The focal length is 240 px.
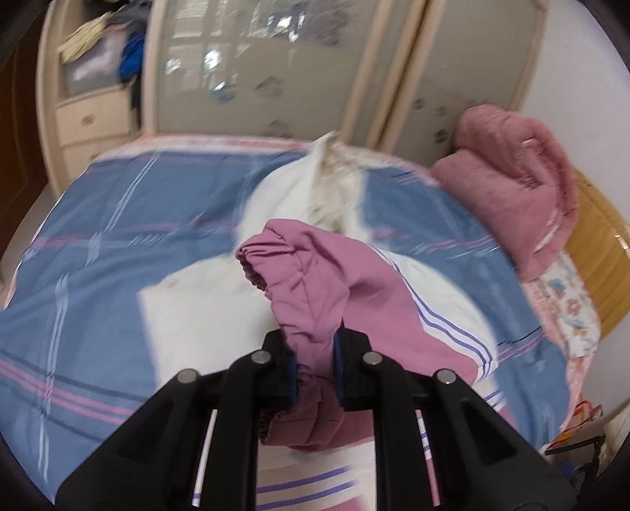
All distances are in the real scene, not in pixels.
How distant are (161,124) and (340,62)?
68.6cm

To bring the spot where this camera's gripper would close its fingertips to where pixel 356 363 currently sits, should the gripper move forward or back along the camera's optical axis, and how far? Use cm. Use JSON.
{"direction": "back", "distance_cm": 5.3}

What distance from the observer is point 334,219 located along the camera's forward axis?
0.417 m

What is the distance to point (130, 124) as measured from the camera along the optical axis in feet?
2.119

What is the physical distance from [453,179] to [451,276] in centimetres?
53.4

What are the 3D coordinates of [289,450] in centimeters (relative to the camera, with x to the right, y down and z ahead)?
(-2.7, 20.8, 18.8)

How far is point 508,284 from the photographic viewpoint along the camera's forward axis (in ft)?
1.678

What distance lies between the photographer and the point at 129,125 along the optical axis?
0.649 metres

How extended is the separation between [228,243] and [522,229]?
81.4 cm

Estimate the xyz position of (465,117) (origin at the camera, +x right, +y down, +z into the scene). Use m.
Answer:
(0.647, -0.574, 0.783)

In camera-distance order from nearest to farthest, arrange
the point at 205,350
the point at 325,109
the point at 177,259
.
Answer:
the point at 205,350 < the point at 177,259 < the point at 325,109

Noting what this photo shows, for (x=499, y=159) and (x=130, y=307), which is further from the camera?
(x=499, y=159)

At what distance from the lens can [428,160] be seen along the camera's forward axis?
108.5 cm

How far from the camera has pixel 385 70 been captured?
2.431 feet

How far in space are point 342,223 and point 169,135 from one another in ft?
2.407

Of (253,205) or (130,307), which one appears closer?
(130,307)

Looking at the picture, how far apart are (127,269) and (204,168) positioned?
0.356 m

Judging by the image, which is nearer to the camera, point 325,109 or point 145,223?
point 145,223

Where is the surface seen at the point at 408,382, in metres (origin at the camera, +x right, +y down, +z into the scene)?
(0.029, 0.041, 0.064)

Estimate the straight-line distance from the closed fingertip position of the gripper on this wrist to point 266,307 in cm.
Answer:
18.6

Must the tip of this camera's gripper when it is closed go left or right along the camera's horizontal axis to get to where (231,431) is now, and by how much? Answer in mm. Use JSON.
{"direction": "left", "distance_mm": 20}

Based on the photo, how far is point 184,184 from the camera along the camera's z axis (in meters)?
0.473

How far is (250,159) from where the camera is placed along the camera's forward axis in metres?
0.635

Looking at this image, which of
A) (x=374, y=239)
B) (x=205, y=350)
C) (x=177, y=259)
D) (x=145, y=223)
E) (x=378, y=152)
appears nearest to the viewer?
(x=205, y=350)

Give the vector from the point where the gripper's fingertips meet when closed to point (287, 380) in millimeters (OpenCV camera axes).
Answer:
(-9, 8, -59)

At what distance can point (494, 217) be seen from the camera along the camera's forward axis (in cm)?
63.8

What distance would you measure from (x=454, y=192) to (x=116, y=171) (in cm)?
112.6
